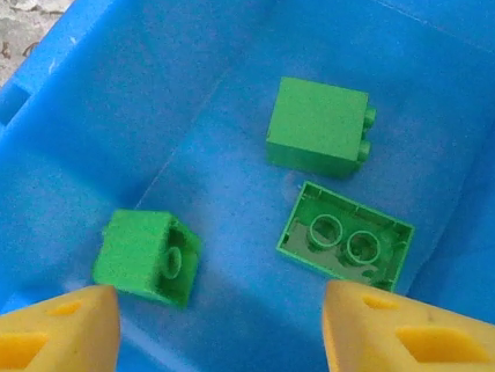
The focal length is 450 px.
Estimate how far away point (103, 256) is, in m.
0.184
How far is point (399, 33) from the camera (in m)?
0.234
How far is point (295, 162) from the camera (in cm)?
20.7
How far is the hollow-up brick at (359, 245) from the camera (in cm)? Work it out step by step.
Real span ≈ 4.9 cm
Edge pixels: (290, 216), (402, 264)
Span in pixels = √((402 - 290)² + (264 - 216)²) = 122 px
Depth = focal length × real span / span in pixels = 450 × 4.9 / 122 = 18.1 cm
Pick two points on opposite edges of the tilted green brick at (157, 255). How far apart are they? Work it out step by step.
Real span ≈ 4.4 cm
Edge pixels: (103, 240), (198, 267)
Span in pixels = √((198 - 103)² + (267 - 240)²) = 99 px
